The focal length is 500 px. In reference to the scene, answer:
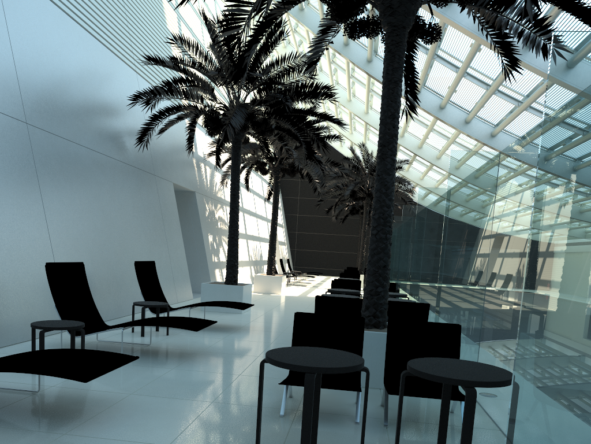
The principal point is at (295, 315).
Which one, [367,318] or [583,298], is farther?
[367,318]

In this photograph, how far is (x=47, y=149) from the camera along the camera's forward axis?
828cm

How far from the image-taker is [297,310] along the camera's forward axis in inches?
514

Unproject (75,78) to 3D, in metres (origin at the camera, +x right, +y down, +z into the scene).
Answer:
(-4.16, -4.48, 9.52)

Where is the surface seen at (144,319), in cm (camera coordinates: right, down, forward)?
(-210, 6, 700)

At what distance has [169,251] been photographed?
1300 centimetres

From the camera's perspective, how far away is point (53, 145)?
845cm

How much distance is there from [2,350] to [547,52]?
27.2ft

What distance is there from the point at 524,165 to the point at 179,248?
10.7 m

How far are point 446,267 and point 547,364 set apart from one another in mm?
2878

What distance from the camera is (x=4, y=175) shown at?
7.14 m

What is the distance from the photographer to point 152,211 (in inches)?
483

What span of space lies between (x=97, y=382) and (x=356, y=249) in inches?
1254

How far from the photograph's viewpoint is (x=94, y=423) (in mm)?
4078

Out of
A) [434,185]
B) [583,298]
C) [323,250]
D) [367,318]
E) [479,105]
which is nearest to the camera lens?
[583,298]

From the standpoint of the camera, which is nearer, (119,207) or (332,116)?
(119,207)

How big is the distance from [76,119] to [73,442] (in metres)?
7.66

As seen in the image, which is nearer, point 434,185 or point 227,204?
point 227,204

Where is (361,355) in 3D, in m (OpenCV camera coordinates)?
(0.65, 0.39, 4.96)

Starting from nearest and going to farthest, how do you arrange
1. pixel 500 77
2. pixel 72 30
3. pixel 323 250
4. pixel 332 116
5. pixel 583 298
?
pixel 583 298 < pixel 72 30 < pixel 332 116 < pixel 500 77 < pixel 323 250

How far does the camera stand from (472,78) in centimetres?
1375

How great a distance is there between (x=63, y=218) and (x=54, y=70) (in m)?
2.71

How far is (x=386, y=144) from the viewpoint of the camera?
5.89m
